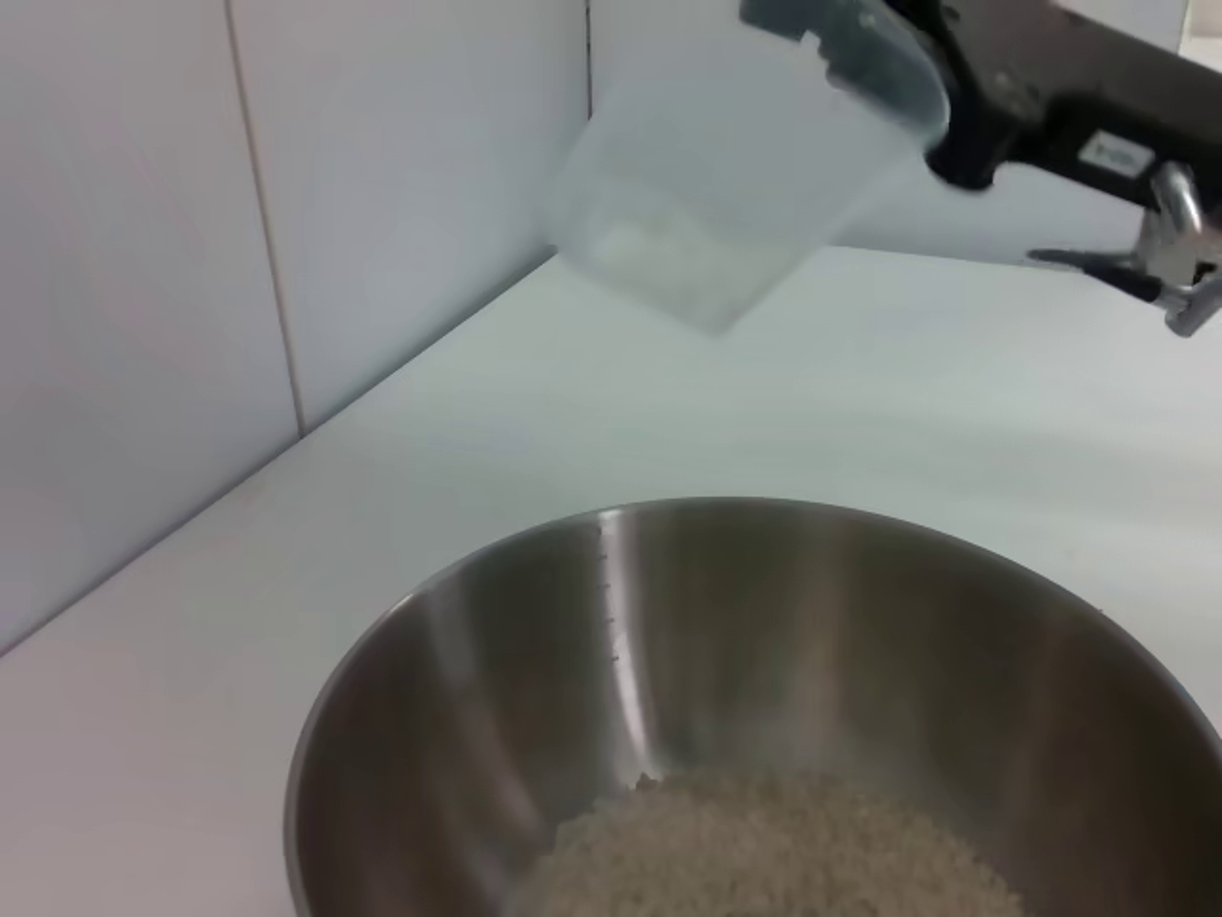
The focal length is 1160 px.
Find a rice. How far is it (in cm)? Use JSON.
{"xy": [783, 851], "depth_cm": 35.8}
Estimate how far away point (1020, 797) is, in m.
0.340
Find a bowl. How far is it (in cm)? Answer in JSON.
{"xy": [497, 650], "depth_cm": 36.0}
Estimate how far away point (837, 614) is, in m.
0.377
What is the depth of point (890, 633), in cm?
37.0
